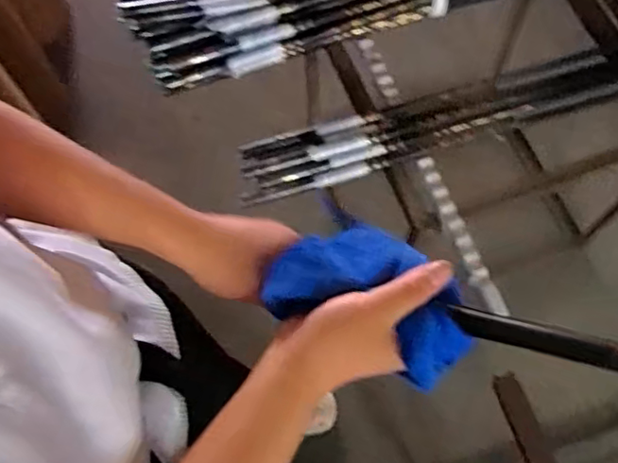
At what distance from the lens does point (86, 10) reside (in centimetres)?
175.2

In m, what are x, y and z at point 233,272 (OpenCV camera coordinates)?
(-0.053, 0.029, 0.418)

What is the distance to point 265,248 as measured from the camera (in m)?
0.422

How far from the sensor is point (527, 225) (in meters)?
1.454

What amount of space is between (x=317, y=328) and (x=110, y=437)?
5.42 inches

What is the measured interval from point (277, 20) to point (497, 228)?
0.851m

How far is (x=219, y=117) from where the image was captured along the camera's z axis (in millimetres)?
1649

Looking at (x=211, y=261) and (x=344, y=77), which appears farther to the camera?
(x=344, y=77)

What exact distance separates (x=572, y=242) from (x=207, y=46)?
38.48 inches

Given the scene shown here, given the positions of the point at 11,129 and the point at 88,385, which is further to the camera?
the point at 11,129

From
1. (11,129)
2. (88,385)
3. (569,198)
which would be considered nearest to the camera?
(88,385)

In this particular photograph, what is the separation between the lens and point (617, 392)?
47.42 inches

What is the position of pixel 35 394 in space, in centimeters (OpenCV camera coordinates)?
(-13.3, 8.0, 29.3)

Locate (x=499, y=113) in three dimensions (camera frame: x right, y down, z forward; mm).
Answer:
(298, -183, 916)

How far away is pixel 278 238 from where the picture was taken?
1.412 feet

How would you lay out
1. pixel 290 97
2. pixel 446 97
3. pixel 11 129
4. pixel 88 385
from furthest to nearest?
pixel 290 97 > pixel 446 97 > pixel 11 129 > pixel 88 385

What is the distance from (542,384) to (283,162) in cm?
80.0

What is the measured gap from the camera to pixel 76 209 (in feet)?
1.323

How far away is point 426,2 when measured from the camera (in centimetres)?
93.6

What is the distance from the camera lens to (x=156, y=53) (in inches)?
35.30

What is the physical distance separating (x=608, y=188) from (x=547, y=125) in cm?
43.5

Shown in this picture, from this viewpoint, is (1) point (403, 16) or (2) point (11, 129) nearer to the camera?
(2) point (11, 129)

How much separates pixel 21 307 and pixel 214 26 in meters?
0.680
